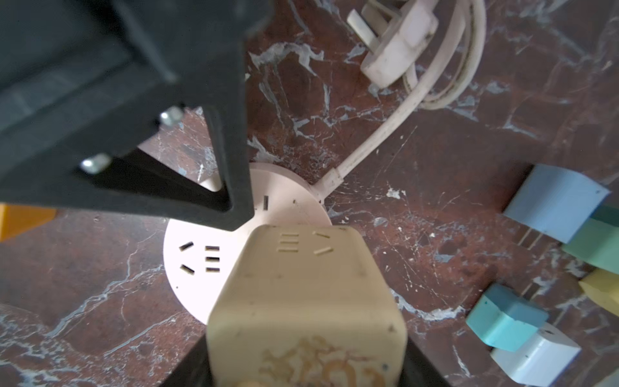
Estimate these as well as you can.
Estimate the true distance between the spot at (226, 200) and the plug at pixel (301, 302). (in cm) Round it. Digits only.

6

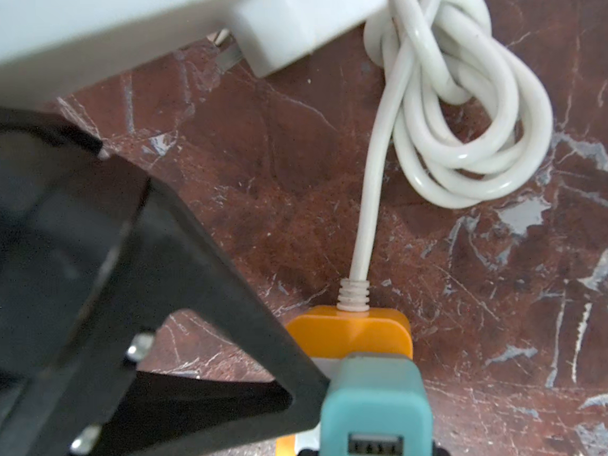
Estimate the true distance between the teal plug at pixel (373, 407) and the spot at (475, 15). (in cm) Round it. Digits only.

13

